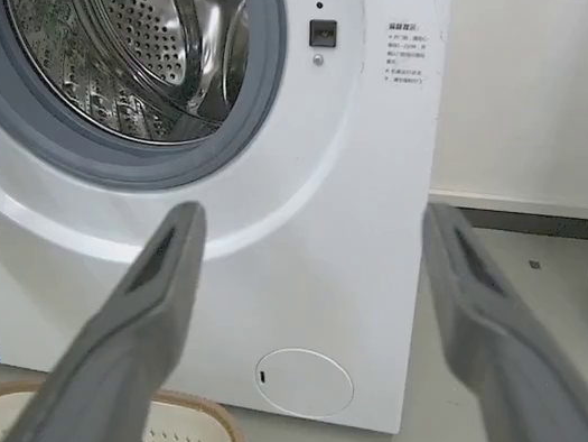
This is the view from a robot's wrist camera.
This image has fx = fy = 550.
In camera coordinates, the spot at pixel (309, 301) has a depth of 56.7 cm.
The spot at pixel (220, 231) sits 56.5 cm from the camera.
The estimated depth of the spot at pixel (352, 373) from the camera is 60.8 cm.
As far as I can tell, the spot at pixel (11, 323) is 69.8 cm from the camera.
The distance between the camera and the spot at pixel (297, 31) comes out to 44.4 cm.
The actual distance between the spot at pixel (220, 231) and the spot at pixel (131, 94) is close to 45.1 cm.
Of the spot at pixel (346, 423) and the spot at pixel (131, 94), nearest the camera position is the spot at pixel (346, 423).
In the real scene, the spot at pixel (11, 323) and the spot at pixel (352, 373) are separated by 42.7 cm, point to point.
